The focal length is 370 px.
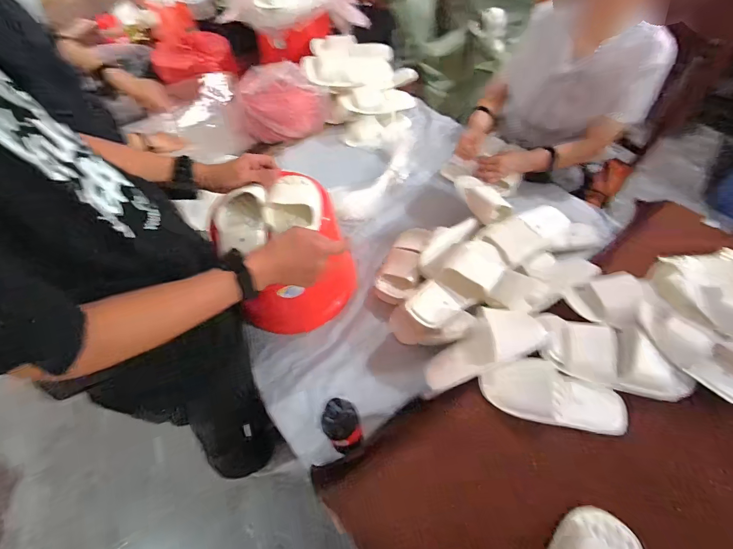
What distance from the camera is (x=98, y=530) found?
1.188 meters

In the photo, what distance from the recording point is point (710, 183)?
7.097 feet

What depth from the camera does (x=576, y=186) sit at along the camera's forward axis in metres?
1.305

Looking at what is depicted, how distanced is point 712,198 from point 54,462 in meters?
3.372

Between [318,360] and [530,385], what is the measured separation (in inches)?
16.80

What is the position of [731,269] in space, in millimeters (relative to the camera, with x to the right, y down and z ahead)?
(787, -10, 804)

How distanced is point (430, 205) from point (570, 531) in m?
0.785

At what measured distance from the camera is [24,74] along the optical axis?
2.339 feet

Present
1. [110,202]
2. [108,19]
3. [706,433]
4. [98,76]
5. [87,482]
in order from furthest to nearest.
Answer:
[108,19] > [87,482] > [98,76] > [706,433] > [110,202]

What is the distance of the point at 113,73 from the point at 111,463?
1214mm

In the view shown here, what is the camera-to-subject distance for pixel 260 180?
729 mm

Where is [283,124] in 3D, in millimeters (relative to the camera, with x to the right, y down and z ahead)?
(-273, -497, 1232)

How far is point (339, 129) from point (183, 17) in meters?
1.073

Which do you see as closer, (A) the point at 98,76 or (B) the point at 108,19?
(A) the point at 98,76

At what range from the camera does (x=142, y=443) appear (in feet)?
4.080

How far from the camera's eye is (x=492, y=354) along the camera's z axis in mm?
668

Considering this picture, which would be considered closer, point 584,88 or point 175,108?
point 584,88

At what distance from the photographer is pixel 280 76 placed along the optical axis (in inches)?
45.08

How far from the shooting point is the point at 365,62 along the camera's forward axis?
1292mm

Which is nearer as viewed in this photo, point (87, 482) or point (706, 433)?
point (706, 433)

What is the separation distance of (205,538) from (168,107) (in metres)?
1.406

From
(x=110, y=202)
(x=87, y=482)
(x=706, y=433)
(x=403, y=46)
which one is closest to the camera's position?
(x=110, y=202)

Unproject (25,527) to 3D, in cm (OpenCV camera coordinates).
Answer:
(-109.8, 81.5, 120.3)
